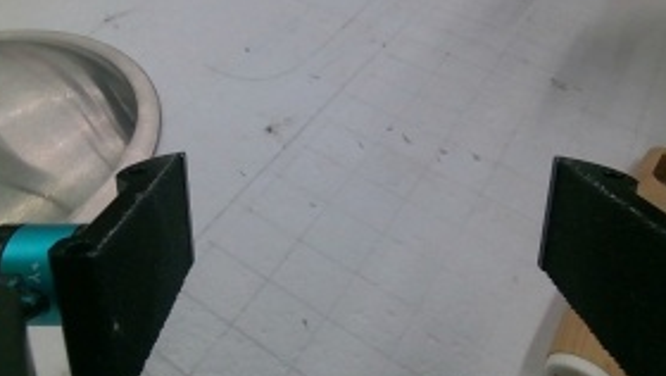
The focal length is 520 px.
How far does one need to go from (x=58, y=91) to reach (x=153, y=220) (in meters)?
0.17

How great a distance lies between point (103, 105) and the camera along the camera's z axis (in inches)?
8.60

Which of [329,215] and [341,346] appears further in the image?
[329,215]

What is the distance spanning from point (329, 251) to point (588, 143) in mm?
133

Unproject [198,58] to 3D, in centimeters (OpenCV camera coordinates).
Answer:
(-6.7, -6.4, 25.1)

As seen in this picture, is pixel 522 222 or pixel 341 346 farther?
pixel 522 222

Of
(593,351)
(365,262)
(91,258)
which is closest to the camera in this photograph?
(91,258)

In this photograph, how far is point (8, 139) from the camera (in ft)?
0.65

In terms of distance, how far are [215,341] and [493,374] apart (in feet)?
0.29

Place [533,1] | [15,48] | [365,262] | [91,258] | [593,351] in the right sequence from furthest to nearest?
[533,1] → [15,48] → [365,262] → [593,351] → [91,258]

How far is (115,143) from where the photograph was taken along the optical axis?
206 mm

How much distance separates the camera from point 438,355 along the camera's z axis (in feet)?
0.55

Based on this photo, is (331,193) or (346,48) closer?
(331,193)

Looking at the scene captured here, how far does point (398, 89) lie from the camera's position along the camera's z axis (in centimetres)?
24.9

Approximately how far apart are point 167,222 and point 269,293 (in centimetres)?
8.7

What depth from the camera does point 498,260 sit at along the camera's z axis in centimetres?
19.2

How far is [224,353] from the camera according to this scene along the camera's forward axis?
161mm

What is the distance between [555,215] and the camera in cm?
10.1

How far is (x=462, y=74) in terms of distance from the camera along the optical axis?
26.0 cm

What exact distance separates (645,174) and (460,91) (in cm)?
8.7

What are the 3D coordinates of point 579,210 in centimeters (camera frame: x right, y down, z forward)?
(4.3, 0.4, 9.3)

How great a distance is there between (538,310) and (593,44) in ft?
0.59

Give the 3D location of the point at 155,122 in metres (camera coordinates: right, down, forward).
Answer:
(-0.076, -0.028, 0.217)
